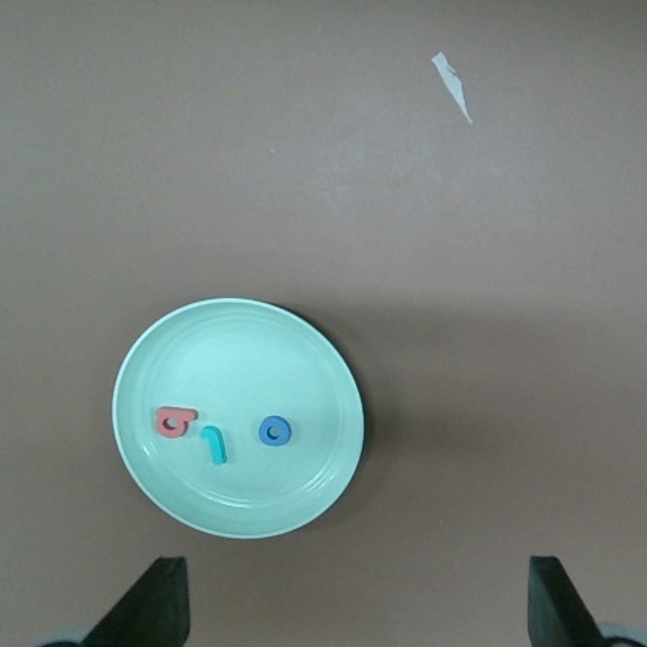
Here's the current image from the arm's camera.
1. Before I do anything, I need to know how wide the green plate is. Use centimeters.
19.8cm
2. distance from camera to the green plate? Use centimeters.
46.6cm
